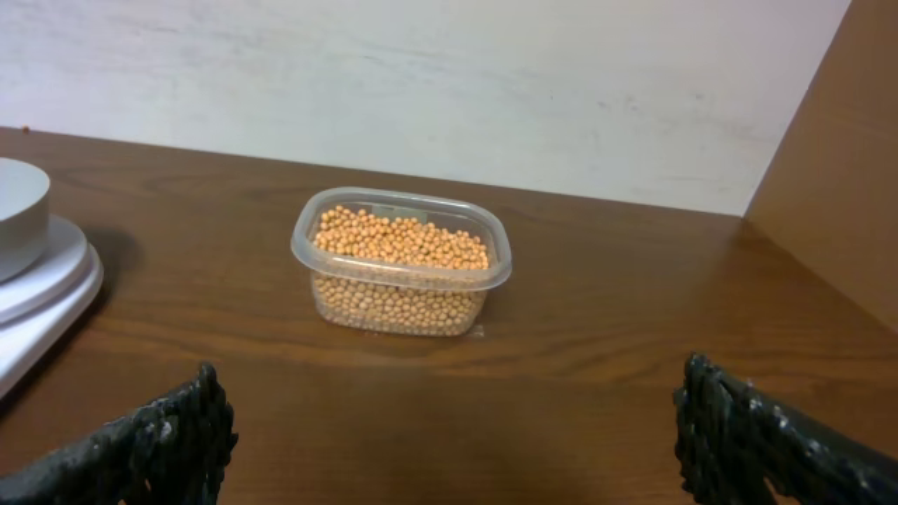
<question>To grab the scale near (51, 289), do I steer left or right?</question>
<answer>left</answer>
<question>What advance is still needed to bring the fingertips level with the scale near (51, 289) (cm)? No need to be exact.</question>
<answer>17 cm</answer>
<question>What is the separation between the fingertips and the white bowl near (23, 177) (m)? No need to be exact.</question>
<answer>0.37 m</answer>
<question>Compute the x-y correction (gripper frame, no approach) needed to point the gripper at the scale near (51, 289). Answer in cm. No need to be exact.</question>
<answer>left by 25 cm and down by 7 cm</answer>
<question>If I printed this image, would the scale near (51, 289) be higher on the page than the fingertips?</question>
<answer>yes</answer>
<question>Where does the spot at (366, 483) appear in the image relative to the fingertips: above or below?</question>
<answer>below</answer>
